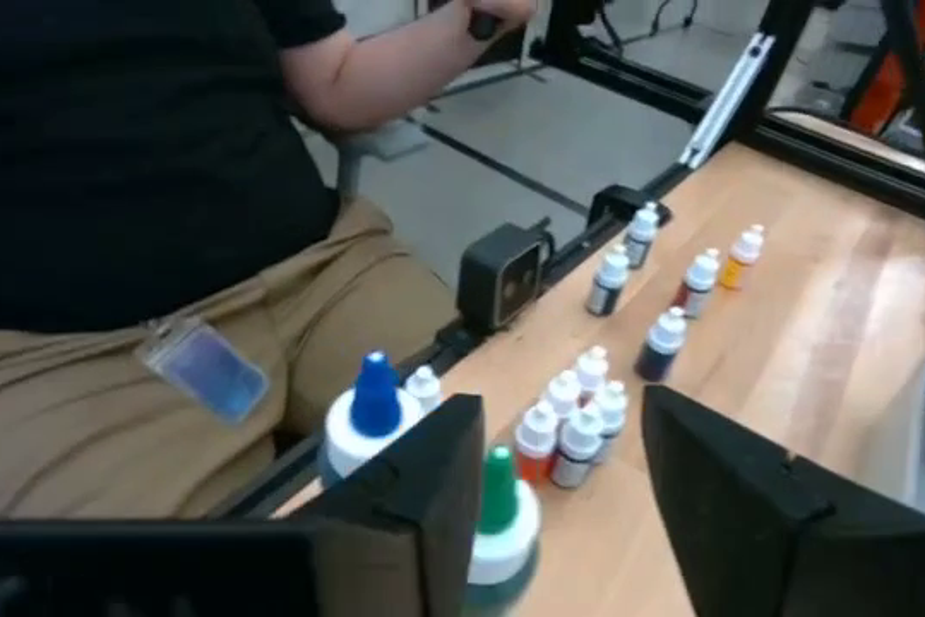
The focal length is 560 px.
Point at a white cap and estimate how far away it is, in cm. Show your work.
Position in the image: (595, 359)
Edge pixels: (592, 348), (592, 391)
Size in pixels = 391 - 348 = 43 px
True size ≈ 2.0 cm
Distance from the camera = focal length * true size / size in pixels = 560 * 2.0 / 43 = 26.0 cm
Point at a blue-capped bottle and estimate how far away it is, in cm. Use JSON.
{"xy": [374, 413], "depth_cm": 14.8}
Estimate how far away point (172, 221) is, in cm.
50.2
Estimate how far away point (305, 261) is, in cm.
60.6
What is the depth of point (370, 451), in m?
0.150
